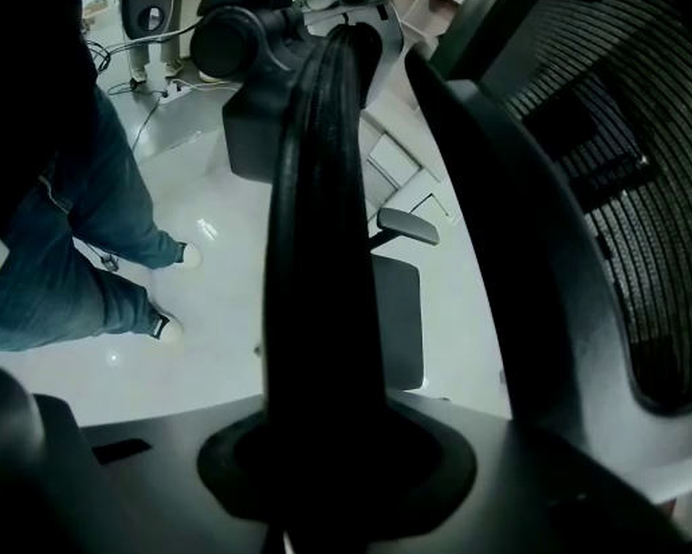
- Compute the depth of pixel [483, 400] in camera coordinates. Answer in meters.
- 1.462 m
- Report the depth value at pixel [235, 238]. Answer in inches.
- 39.4 in
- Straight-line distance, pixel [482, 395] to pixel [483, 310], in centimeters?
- 80.9 cm
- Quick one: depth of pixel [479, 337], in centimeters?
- 164.7 cm
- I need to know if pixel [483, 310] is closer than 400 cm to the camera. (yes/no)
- yes
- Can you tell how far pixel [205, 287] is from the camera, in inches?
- 34.3 in
